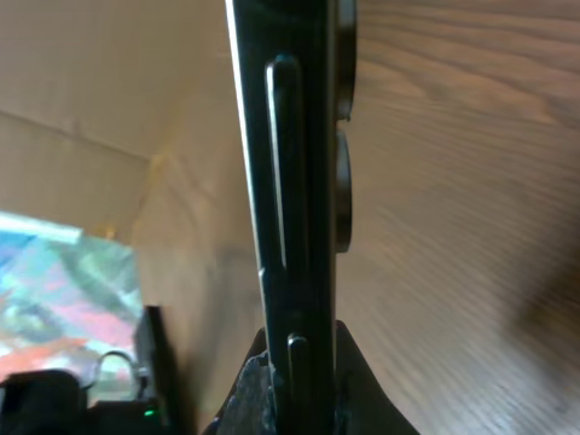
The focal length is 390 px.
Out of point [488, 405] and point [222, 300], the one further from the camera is point [222, 300].
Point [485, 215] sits 20 cm from the camera.
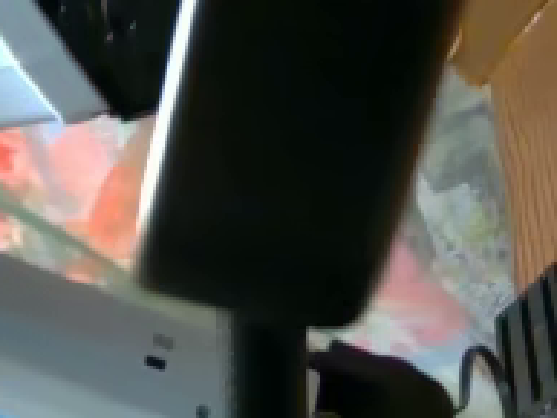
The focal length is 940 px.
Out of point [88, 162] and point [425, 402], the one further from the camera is point [88, 162].
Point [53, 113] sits 25 cm from the camera.
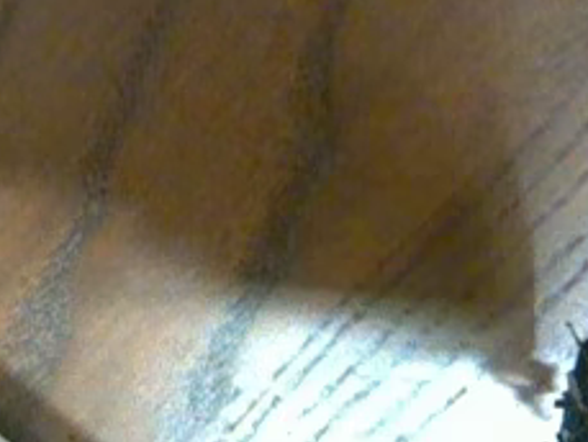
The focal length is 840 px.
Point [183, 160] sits 10 cm from the camera.
